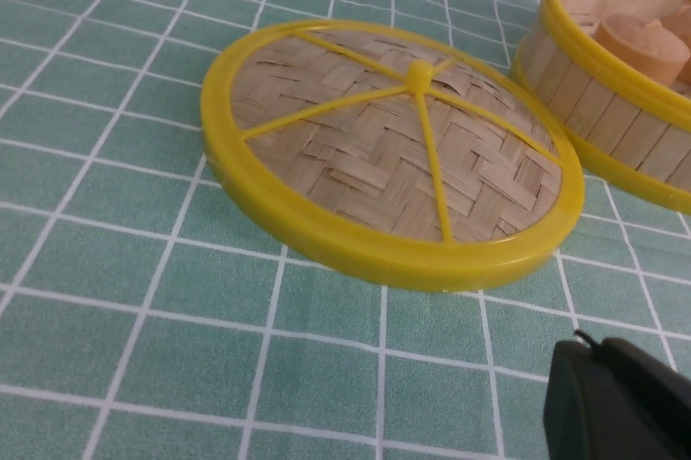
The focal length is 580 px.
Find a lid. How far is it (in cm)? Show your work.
Location: (390, 160)
Endpoints: (204, 81), (569, 232)
Span in pixels = sqrt((569 - 204)^2 + (232 - 81)^2) = 395 px
Real span: about 20.5 cm
Depth = focal length * real span / span in pixels = 580 * 20.5 / 395 = 30.1 cm
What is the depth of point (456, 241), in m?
0.27
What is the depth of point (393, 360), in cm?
23.6
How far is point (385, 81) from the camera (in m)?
0.32
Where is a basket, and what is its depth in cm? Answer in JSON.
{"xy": [627, 128], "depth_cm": 34.9}
